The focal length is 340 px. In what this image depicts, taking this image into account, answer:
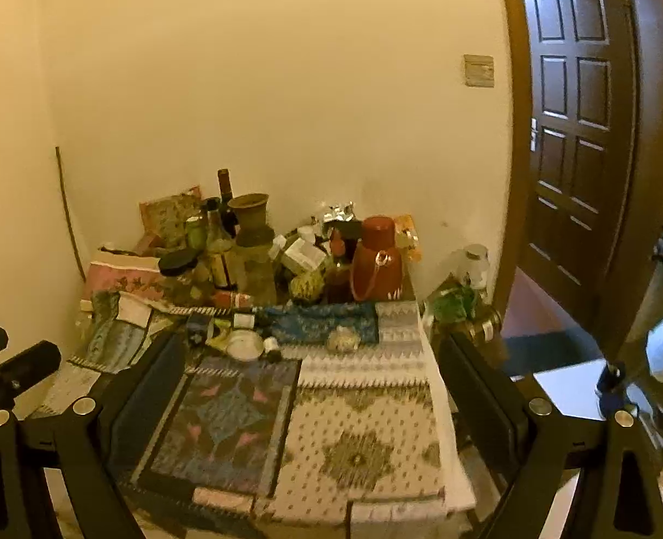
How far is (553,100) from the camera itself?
134.6cm

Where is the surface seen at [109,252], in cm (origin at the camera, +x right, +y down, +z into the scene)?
(-59.9, -3.7, 76.7)

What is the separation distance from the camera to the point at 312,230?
2.965 ft

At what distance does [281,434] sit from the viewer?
45.8 centimetres

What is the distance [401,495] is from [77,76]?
135.3 centimetres

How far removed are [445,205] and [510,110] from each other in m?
0.339

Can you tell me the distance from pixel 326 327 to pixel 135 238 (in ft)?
2.593

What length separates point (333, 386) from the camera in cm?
53.9

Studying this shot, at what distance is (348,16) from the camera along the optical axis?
26.14 inches

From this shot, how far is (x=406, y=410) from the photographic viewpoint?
18.92 inches

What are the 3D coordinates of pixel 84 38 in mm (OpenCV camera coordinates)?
(-788, -733, 661)

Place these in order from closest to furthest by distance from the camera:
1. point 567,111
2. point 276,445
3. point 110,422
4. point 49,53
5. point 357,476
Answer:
point 110,422 → point 357,476 → point 276,445 → point 49,53 → point 567,111

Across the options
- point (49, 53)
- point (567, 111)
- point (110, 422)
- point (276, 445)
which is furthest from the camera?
point (567, 111)

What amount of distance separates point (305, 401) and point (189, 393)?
0.209 m

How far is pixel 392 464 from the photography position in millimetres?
399

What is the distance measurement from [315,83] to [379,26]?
9.07 inches

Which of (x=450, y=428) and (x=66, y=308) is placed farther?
(x=66, y=308)

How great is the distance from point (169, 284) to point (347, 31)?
2.439ft

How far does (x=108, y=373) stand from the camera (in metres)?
0.558

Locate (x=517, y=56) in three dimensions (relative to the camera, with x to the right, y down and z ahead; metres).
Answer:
(0.513, -0.551, 0.661)

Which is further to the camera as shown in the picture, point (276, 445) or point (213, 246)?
point (213, 246)

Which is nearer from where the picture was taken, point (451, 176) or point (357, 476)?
point (357, 476)

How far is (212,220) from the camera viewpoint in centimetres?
73.8
